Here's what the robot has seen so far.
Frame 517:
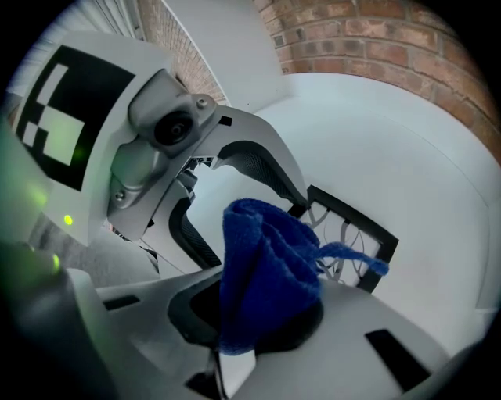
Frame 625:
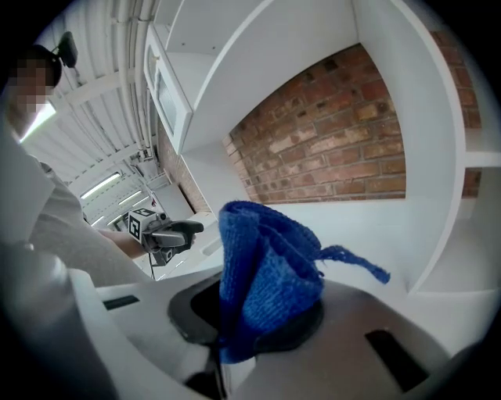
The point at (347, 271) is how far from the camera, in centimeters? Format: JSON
{"result_cm": 21.9}

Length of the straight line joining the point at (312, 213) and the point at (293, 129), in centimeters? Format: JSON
{"result_cm": 33.8}

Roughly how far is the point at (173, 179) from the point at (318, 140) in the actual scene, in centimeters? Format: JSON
{"result_cm": 293.4}

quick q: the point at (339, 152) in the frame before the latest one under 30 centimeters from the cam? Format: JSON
{"result": true}

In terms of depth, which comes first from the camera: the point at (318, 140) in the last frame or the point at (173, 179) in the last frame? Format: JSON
{"result": "point at (318, 140) in the last frame"}

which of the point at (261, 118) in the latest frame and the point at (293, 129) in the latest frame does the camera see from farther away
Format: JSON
{"result": "point at (261, 118) in the latest frame"}

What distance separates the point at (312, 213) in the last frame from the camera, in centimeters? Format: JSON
{"result_cm": 44.8}

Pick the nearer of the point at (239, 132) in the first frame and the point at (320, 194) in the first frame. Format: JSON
{"result": "point at (239, 132) in the first frame"}

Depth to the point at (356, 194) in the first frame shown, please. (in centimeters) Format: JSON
{"result_cm": 11.4}

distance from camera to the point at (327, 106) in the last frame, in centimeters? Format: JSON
{"result_cm": 27.2}

